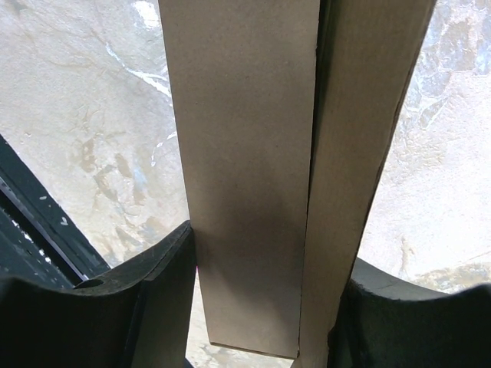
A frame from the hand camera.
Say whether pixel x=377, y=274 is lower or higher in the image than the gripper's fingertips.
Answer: Pixel x=377, y=274 is lower in the image.
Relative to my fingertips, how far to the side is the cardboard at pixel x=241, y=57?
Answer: 0.002 m to the left, approximately.
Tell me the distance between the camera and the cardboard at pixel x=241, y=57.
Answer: 0.092 m from the camera.
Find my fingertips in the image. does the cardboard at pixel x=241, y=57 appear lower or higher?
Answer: In the image, the cardboard at pixel x=241, y=57 appears higher than the fingertips.
